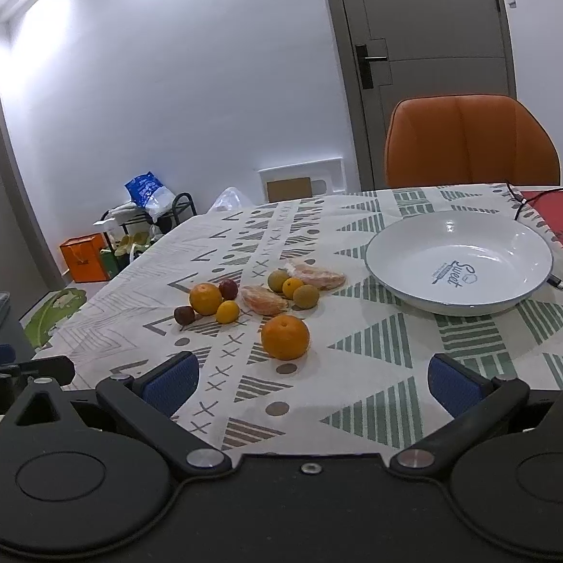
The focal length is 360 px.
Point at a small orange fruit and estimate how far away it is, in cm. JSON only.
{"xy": [206, 297], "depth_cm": 40.3}
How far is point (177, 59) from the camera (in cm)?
167.3
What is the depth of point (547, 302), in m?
0.309
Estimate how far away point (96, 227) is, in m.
2.079
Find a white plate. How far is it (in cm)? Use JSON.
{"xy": [446, 263], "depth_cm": 40.5}
